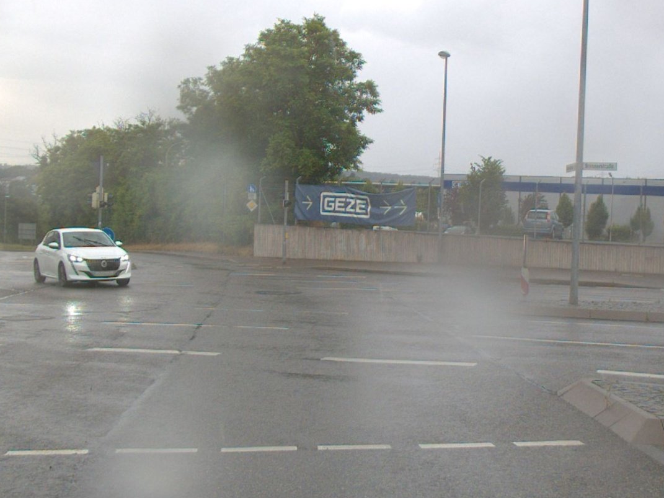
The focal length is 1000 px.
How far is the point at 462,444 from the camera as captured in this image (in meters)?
7.11

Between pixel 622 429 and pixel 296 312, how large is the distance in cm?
1110

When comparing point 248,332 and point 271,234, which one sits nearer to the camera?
point 248,332

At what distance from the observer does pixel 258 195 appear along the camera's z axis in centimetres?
4753

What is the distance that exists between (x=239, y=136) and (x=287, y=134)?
194 inches

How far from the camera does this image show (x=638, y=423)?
300 inches

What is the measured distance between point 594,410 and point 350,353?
4380mm

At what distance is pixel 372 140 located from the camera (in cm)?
4860

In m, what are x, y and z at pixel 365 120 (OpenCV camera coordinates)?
(1.73, -6.33, 51.71)

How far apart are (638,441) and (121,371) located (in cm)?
551

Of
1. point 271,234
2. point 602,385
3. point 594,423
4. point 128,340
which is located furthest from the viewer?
point 271,234

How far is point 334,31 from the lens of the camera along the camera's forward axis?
50.1m

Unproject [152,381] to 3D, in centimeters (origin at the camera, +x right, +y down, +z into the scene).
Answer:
(-178, 124, 1000)

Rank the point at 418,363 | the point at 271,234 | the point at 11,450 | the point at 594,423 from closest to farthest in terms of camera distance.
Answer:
the point at 11,450, the point at 594,423, the point at 418,363, the point at 271,234

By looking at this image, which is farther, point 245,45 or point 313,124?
point 245,45

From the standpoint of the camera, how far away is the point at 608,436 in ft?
24.2

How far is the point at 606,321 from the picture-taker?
17.4 meters

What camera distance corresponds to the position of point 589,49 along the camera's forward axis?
64.5 feet

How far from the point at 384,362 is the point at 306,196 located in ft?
111

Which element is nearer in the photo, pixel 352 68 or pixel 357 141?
pixel 357 141

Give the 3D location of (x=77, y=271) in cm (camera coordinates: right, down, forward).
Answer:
(-646, 53, 2568)

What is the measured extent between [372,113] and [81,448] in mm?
44326

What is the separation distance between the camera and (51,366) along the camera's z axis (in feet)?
36.3
